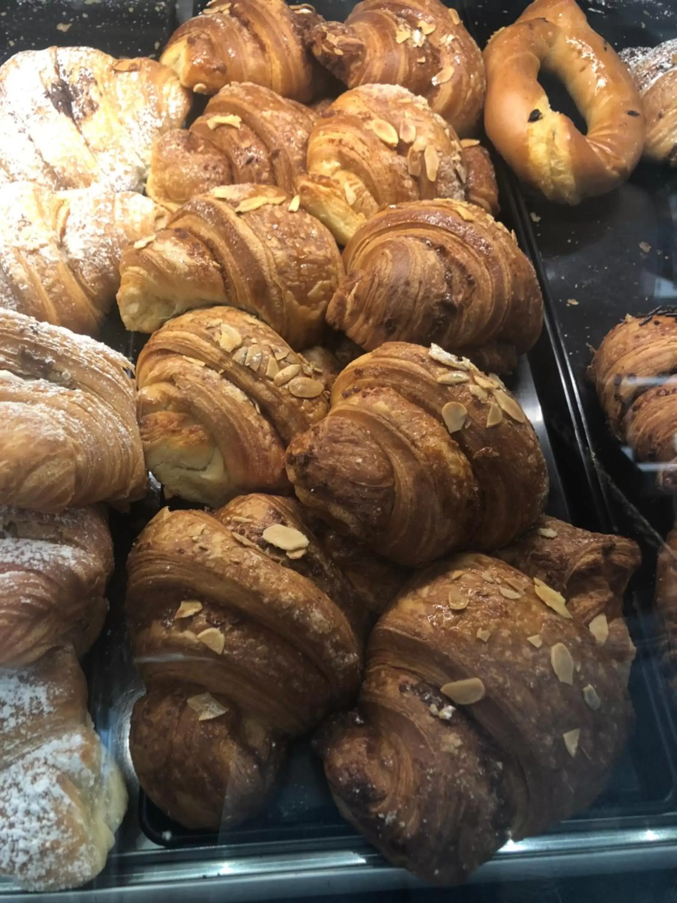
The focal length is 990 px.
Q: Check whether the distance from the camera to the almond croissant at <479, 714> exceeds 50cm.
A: no
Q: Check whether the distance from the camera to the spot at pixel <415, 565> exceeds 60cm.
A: no
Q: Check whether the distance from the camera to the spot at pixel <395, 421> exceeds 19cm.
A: yes
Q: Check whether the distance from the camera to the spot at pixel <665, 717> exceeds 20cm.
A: yes
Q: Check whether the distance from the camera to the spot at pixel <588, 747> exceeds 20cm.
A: yes
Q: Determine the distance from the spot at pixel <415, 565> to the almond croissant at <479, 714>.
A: approximately 2.7in
